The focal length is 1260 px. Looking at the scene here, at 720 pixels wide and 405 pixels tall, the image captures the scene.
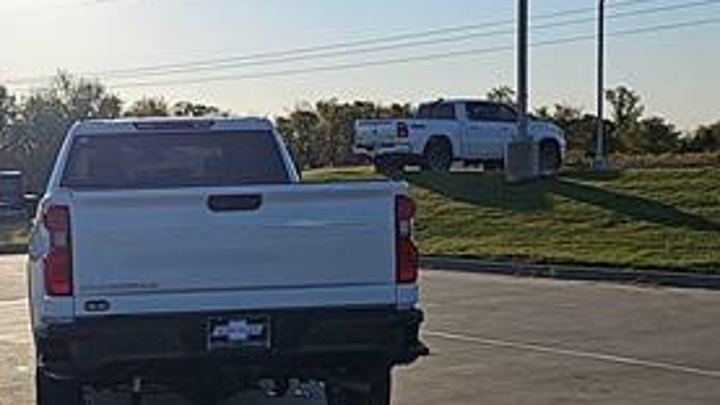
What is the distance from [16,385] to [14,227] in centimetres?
2809

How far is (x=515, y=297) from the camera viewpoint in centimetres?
1666

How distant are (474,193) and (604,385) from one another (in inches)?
693

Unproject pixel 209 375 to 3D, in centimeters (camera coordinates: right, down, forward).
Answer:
(-81, 93, 673)

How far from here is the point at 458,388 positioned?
32.2ft

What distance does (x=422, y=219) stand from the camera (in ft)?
85.0

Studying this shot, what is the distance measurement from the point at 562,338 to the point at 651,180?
14011 millimetres

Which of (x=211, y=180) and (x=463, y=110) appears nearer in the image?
(x=211, y=180)

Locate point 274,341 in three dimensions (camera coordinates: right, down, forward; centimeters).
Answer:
(-46, 75, 677)

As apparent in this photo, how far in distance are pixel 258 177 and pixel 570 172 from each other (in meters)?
20.7

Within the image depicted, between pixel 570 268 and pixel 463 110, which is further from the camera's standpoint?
pixel 463 110

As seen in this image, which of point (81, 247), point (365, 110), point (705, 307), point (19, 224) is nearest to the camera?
point (81, 247)

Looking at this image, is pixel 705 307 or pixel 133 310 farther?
pixel 705 307

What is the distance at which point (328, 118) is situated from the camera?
61721 mm

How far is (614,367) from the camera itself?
10792mm

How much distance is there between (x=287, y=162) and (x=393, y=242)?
2.31m

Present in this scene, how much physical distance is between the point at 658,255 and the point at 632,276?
4.39ft

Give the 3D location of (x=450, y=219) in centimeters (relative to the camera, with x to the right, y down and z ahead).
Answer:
(176, 34, 2540)

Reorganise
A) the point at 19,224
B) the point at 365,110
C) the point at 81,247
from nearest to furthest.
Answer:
the point at 81,247 → the point at 19,224 → the point at 365,110

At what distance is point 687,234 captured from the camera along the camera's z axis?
21.1 m

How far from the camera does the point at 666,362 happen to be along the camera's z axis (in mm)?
11082

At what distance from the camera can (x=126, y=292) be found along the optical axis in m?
6.59

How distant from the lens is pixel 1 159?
173 ft
